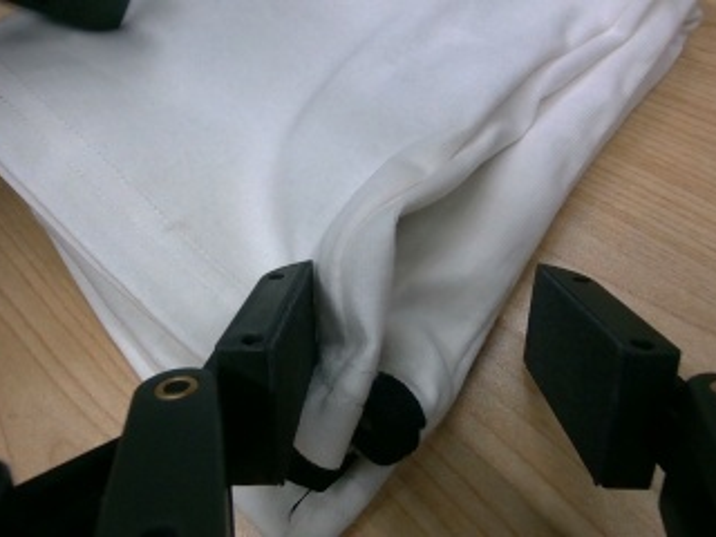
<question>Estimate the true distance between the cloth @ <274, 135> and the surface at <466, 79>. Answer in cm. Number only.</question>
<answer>4.7</answer>
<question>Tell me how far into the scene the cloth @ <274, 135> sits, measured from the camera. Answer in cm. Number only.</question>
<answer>11.9</answer>
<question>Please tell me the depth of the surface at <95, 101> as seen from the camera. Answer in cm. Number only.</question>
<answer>13.2</answer>
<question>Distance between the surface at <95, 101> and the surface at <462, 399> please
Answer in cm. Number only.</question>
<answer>12.1</answer>
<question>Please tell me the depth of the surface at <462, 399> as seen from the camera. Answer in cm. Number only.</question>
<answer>10.7</answer>
